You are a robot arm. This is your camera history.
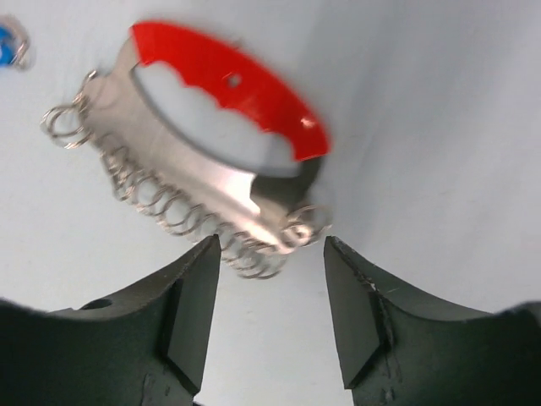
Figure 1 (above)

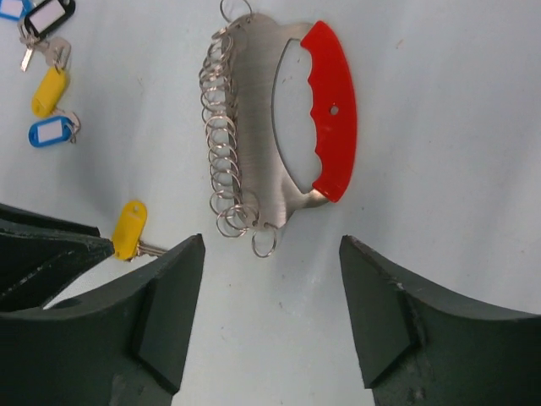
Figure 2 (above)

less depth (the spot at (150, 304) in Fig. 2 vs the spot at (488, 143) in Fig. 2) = spot at (150, 304) in Fig. 2
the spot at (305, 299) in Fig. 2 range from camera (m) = 0.22
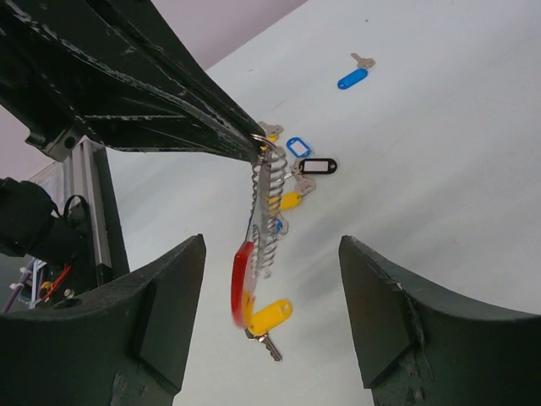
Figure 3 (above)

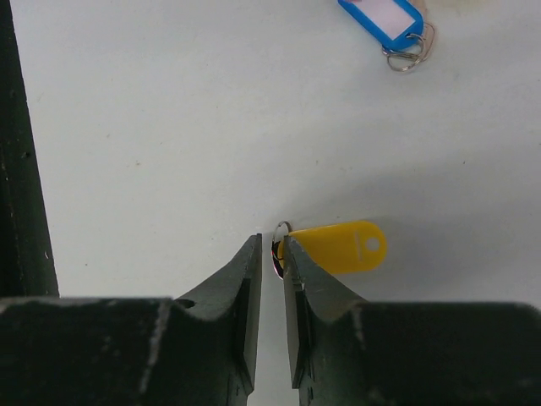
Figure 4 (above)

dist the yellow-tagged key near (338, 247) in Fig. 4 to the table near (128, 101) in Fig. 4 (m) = 0.13
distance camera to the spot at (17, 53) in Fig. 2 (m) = 0.29
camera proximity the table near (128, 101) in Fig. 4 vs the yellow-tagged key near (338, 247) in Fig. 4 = yellow-tagged key
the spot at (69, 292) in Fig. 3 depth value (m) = 0.45
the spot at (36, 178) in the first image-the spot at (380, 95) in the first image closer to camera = spot at (380, 95) in the first image
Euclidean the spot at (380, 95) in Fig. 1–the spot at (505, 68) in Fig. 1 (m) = 0.05
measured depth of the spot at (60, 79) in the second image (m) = 0.27
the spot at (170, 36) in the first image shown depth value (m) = 0.16
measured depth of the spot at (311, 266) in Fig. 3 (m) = 0.35
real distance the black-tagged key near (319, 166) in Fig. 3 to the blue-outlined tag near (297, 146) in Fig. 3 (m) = 0.06
